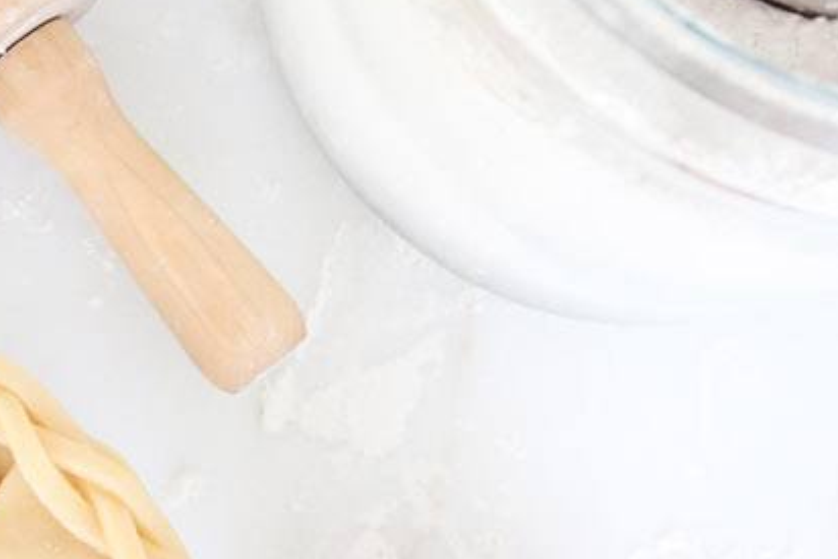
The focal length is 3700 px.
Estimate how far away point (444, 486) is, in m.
0.824
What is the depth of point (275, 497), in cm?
82.3
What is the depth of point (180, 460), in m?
0.823
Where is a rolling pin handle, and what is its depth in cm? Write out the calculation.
Position in the image: (145, 208)
Endpoints: (15, 47), (269, 366)
Span in the image = sqrt((269 - 15)^2 + (366 - 47)^2) = 408 px
True span ≈ 8.4 cm
Distance from the camera = focal length * true span / span in the image = 3700 * 8.4 / 408 = 76.2 cm
